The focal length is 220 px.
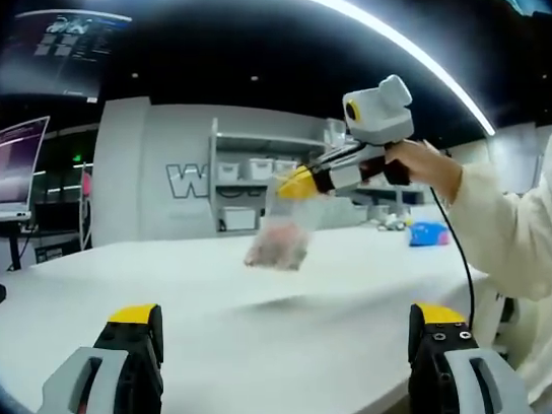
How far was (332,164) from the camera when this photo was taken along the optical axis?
0.232 meters

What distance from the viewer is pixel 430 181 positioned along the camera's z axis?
0.237m

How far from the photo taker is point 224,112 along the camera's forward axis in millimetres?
3056

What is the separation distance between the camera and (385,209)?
349.9 centimetres

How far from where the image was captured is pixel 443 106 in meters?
2.885

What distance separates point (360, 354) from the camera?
12.7cm

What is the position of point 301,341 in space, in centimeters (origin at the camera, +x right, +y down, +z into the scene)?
(2.1, 11.5, 15.9)

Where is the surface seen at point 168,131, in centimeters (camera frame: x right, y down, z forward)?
(-150.6, -106.5, 264.7)

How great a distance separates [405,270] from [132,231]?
107.29 inches

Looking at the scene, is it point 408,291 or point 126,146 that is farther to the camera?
point 126,146

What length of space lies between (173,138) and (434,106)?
14.935 ft

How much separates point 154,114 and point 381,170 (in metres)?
3.263

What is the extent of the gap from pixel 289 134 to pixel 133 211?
2.659m

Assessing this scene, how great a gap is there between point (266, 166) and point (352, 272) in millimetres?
2214

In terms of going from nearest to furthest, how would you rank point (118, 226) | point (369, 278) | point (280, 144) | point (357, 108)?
point (357, 108), point (369, 278), point (118, 226), point (280, 144)

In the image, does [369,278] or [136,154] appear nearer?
[369,278]

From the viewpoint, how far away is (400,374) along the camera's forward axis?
3.60 inches

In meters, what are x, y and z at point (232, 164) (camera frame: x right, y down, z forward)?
(-0.516, -0.503, 2.524)

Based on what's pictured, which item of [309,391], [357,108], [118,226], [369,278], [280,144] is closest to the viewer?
[309,391]

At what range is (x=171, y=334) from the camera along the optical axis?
0.161m

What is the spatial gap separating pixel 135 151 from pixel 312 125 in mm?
2966

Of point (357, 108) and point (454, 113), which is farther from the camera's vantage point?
point (454, 113)

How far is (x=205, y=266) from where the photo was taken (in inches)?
18.65
